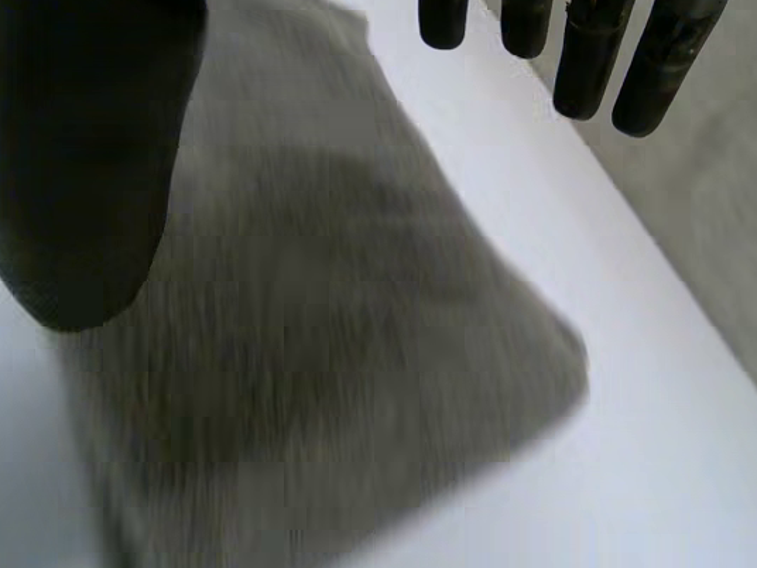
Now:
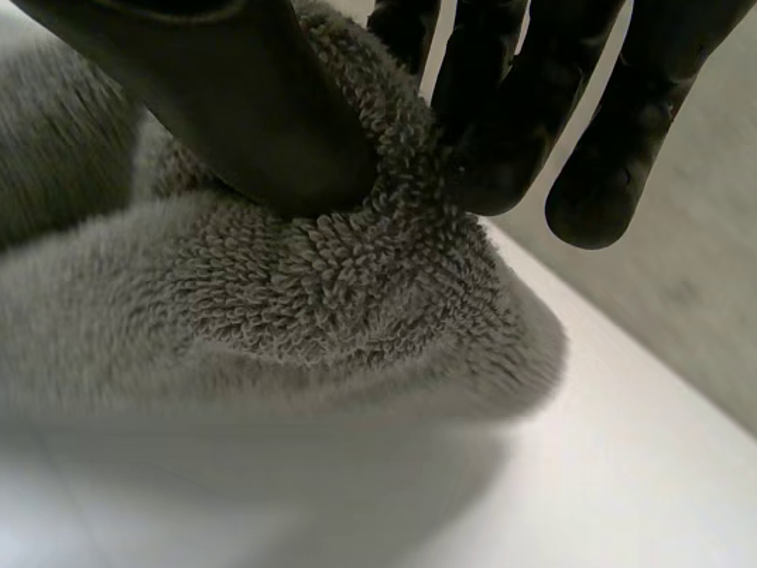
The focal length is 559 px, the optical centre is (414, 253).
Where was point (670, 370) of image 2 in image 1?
[747, 377]
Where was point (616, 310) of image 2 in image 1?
[711, 300]
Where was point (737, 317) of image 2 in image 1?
out of view
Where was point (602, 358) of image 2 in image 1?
[686, 348]
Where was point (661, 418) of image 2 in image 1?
[729, 426]
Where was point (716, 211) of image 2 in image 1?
out of view
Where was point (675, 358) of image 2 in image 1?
out of view
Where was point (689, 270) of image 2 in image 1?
out of view
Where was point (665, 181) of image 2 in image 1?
out of view
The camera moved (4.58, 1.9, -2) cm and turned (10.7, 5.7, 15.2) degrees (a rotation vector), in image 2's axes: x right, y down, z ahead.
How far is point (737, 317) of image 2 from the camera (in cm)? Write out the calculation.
Match in image 1: out of view, so can't triangulate
Estimated depth ≈ 54.7 cm
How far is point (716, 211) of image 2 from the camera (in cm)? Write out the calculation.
Match in image 1: out of view, so can't triangulate
Estimated depth ≈ 55.2 cm
